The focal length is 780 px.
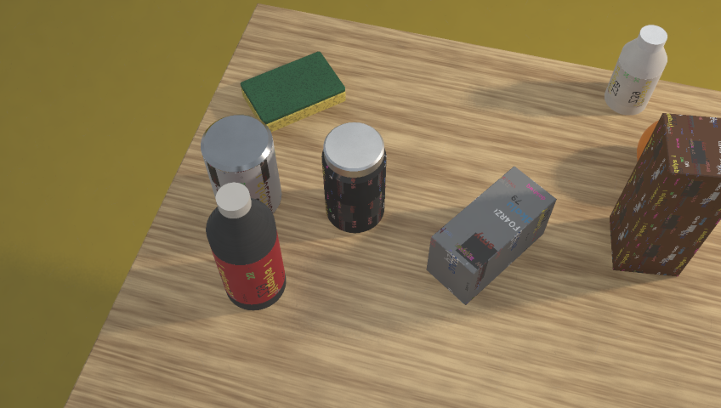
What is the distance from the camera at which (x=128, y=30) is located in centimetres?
193.3

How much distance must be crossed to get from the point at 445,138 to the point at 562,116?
0.148 m

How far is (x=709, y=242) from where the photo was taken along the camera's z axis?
0.853 m

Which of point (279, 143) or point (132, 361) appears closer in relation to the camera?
point (132, 361)

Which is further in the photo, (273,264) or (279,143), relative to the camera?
(279,143)

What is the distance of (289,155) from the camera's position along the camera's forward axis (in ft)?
3.016

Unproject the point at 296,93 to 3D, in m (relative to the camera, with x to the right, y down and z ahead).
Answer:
(-0.078, -0.133, 0.937)

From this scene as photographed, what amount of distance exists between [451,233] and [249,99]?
1.036ft

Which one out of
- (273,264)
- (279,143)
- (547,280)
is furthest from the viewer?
(279,143)

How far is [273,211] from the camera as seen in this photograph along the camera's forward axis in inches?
34.17

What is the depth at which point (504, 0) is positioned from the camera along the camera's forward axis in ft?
6.503

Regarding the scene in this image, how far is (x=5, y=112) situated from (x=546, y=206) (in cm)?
143.9

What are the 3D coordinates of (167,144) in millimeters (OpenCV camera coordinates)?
(-432, -133, 1743)

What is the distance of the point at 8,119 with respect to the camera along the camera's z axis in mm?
1784

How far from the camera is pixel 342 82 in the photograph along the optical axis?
0.980m

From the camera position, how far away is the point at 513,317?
2.647ft

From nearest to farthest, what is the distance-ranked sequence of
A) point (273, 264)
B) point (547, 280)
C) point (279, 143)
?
point (273, 264) < point (547, 280) < point (279, 143)

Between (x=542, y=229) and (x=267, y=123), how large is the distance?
0.339m

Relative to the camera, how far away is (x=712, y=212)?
0.722 m

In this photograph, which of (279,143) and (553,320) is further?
(279,143)

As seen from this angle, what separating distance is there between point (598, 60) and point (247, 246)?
1.397m

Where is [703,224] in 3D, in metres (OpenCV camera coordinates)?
(0.327, 0.020, 0.741)

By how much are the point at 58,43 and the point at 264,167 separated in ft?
4.386
